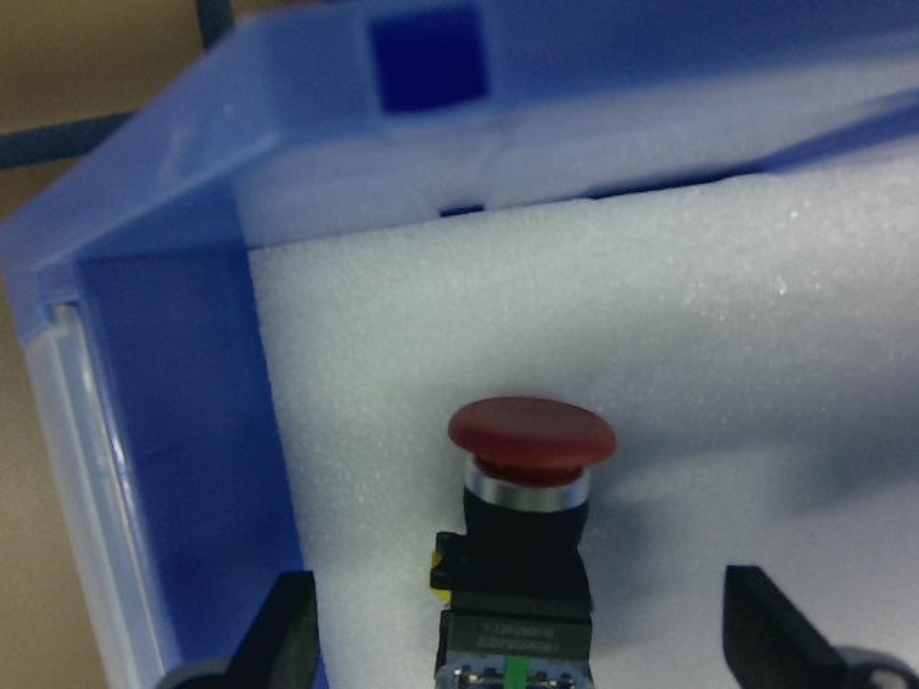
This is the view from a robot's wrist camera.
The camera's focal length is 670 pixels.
> Width across the red button at (527, 441), please.
A) 3.5 centimeters B) 1.6 centimeters
A
> Need depth of the red button at (527, 441) from the camera.
A) 14.0 centimeters B) 30.2 centimeters C) 20.6 centimeters D) 44.3 centimeters
A
